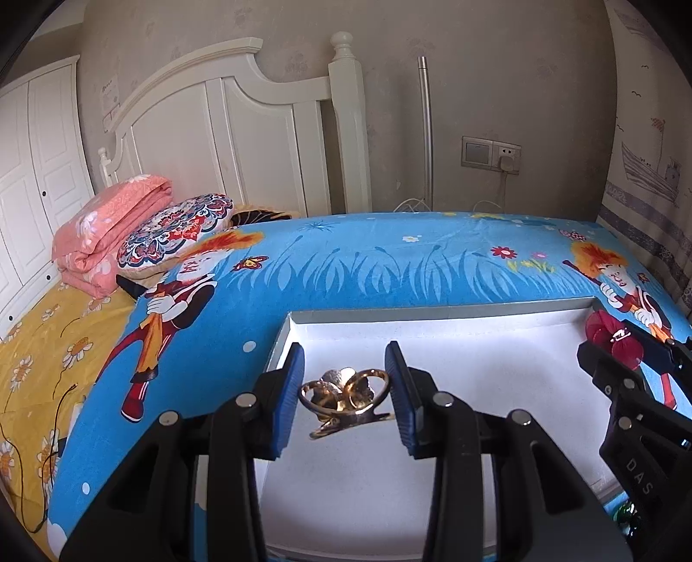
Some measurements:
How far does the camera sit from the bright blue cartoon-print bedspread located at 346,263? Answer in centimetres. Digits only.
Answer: 30.9
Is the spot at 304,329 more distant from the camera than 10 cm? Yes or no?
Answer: yes
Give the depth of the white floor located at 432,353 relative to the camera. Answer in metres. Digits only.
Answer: 0.189
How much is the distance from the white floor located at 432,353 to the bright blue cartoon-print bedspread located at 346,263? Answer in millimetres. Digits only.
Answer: 156
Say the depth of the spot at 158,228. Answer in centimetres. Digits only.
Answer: 56.3
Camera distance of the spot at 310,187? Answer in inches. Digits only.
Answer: 30.1
